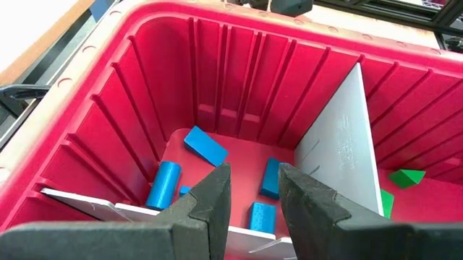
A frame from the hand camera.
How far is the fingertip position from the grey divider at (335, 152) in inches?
Around 5.8in.
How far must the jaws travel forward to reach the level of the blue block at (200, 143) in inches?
Around 8.9in.
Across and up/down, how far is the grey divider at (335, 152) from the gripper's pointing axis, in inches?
Right 3.5in and down 1.6in.
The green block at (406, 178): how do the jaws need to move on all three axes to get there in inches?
Right 9.9in, down 5.1in and forward 8.3in.
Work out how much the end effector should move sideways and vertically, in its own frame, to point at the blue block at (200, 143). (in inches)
Left 2.4in and down 3.1in.
